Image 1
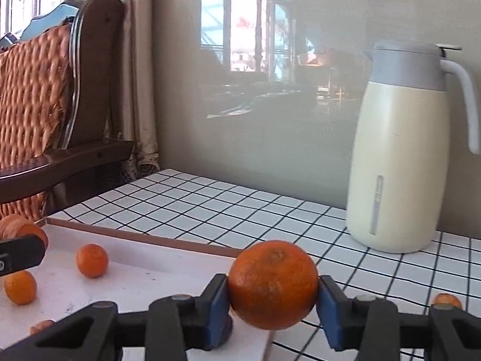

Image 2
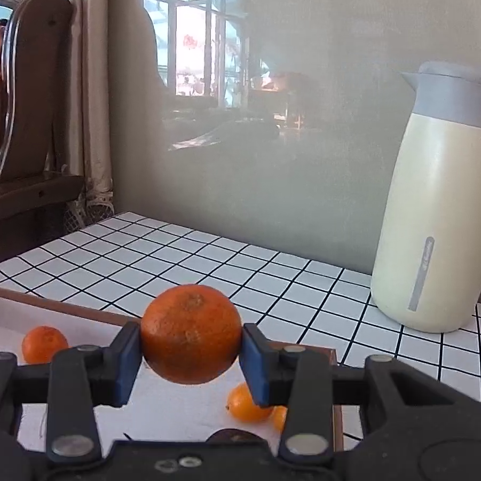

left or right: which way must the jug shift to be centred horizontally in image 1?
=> Left.
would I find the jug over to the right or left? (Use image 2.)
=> Right.
